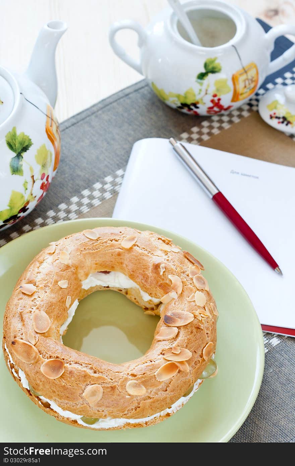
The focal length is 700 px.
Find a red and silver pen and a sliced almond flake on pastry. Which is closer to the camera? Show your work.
Red and silver pen: pixel (223, 202), depth ≈ 50.6 cm
Sliced almond flake on pastry: pixel (178, 318), depth ≈ 41.6 cm
Depths: 41.6 < 50.6
Closer: sliced almond flake on pastry
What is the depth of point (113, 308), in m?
0.452
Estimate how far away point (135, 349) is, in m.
0.438
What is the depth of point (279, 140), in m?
0.561
